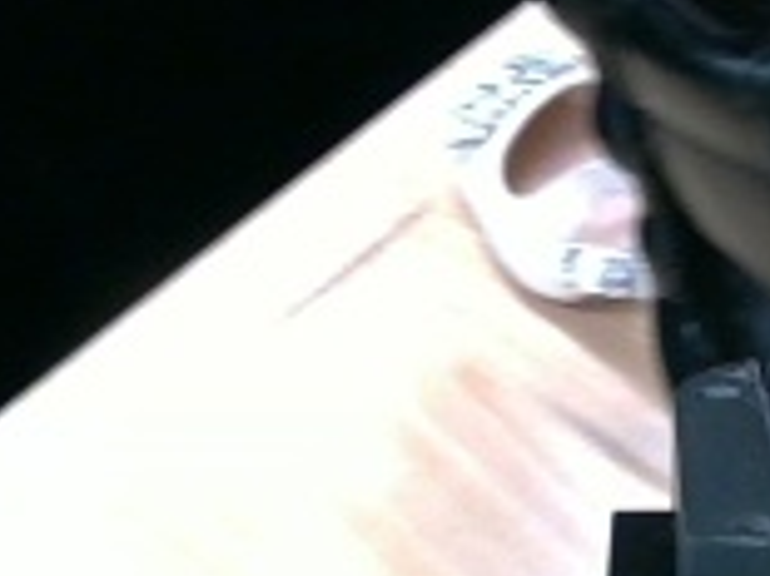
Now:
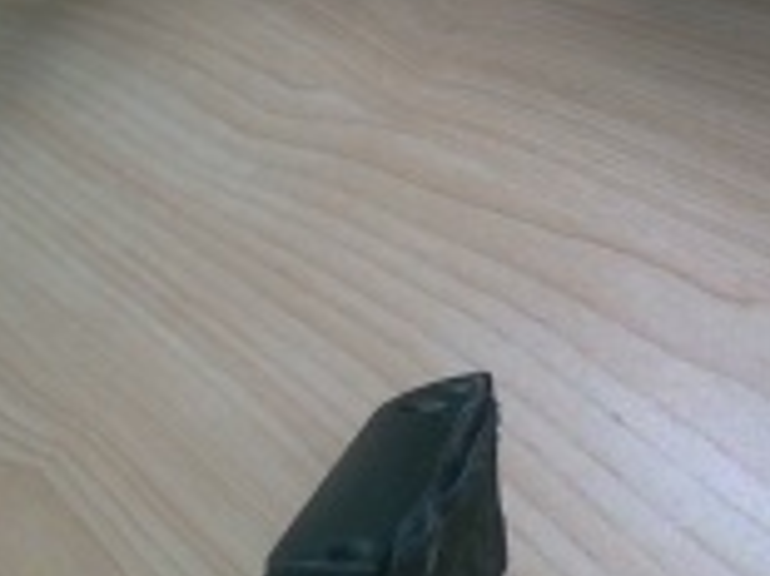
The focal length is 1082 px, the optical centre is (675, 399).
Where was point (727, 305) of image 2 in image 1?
out of view
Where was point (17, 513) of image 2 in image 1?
out of view
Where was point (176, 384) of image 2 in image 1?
out of view
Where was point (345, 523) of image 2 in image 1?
on the gripper
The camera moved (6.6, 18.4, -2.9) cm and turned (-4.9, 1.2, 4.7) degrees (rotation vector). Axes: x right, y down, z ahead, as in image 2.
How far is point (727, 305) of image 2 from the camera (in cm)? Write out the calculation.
Match in image 1: out of view, so can't triangulate
Depth ≈ 21.3 cm
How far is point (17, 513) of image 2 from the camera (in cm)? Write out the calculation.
Match in image 1: out of view, so can't triangulate
Depth ≈ 24.6 cm
